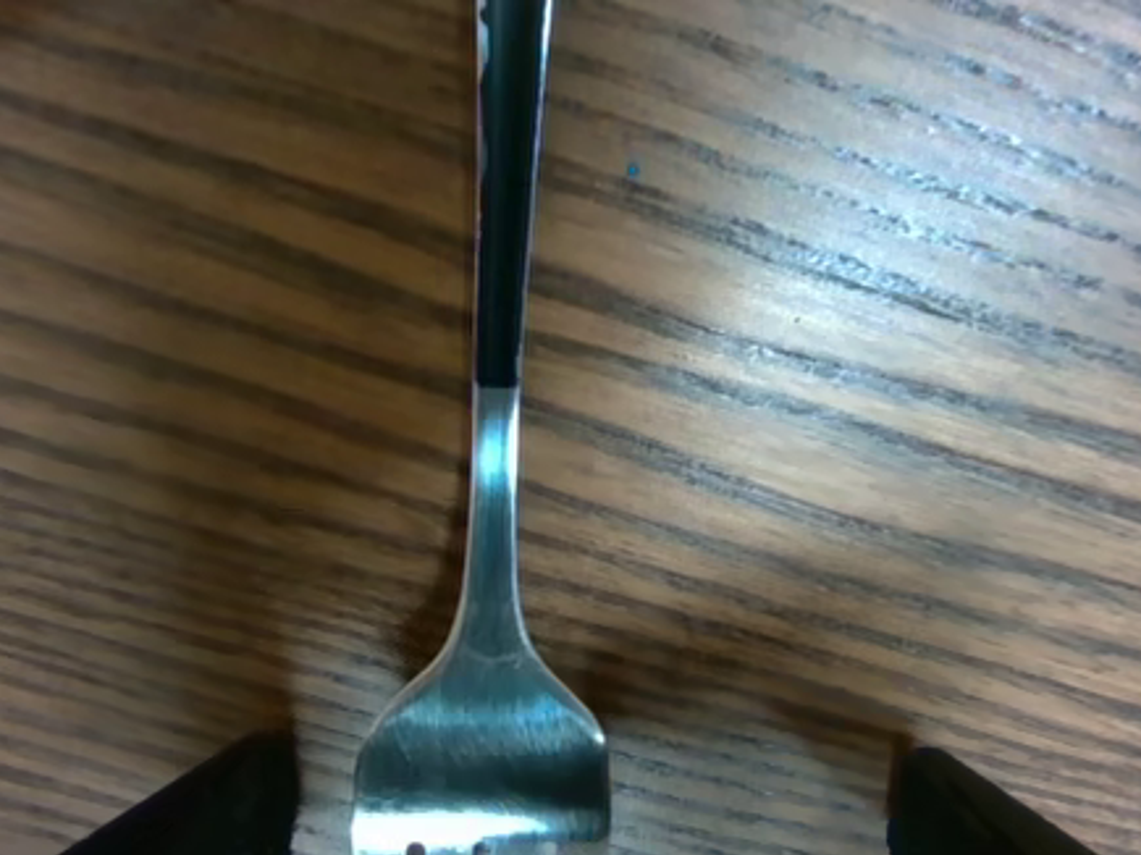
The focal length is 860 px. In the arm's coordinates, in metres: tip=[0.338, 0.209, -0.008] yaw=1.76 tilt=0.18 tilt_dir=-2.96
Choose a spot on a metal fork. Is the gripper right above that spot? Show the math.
Metal fork: at (483, 654)
Where the gripper would land: (587, 776)
Offset right in the image ≈ -0.011 m
Offset up in the image ≈ 0.016 m
Image right, in the arm's axes = (cos(yaw), sin(yaw)) = (cos(1.76), sin(1.76)) = (-0.188, 0.982)
Image up, in the arm's axes = (-sin(yaw), cos(yaw)) = (-0.982, -0.188)
Move = offset right × image right + offset up × image up = -0.011 × (-0.188, 0.982) + 0.016 × (-0.982, -0.188) = (-0.014, -0.014) m
Target = tip + move = (0.338, 0.209) + (-0.014, -0.014) = (0.324, 0.195) m
Length of the move = √((-0.014)² + (-0.014)²) = 0.01980 m
Lined up (within 0.02 m)? 0.01980 < 0.02, so yes
